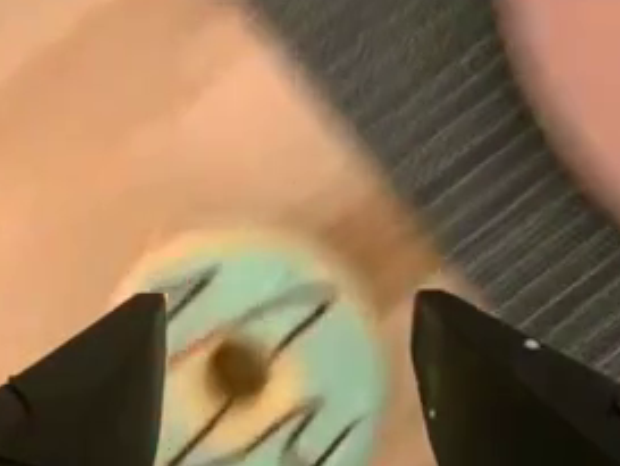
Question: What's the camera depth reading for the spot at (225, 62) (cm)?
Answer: 21.3cm, roughly.

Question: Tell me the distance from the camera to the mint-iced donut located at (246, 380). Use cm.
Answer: Around 21.3cm.

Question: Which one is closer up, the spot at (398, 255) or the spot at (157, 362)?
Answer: The spot at (157, 362) is closer.

